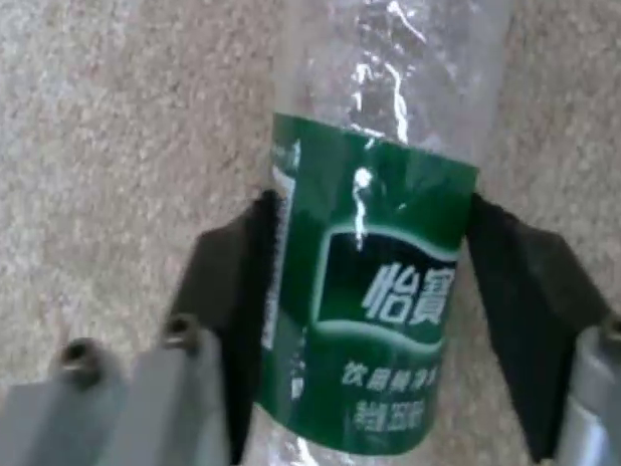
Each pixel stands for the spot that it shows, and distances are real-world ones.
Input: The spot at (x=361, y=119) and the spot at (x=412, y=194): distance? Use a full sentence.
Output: The distance of the spot at (x=361, y=119) from the spot at (x=412, y=194) is about 0.02 metres.
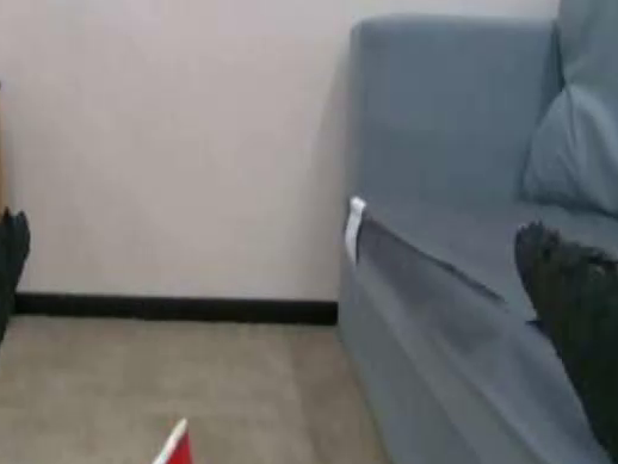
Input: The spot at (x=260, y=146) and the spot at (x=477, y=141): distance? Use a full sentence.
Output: The distance of the spot at (x=260, y=146) from the spot at (x=477, y=141) is about 0.49 metres.
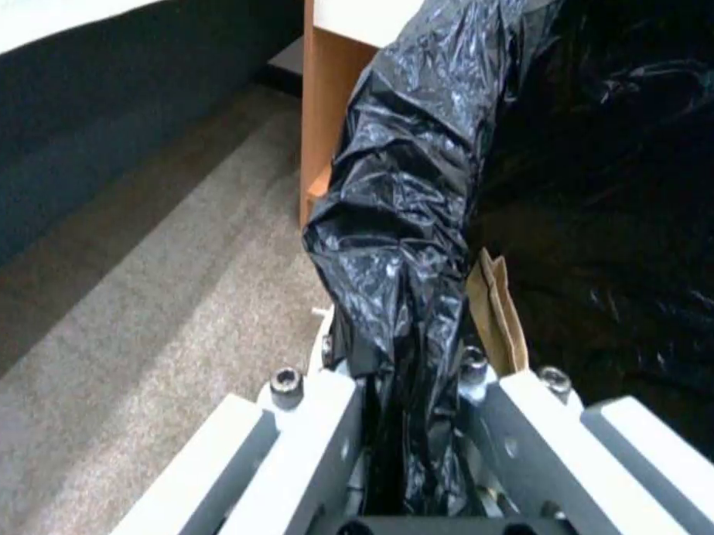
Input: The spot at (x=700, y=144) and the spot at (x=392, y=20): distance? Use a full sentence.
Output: The distance of the spot at (x=700, y=144) from the spot at (x=392, y=20) is about 0.36 metres.
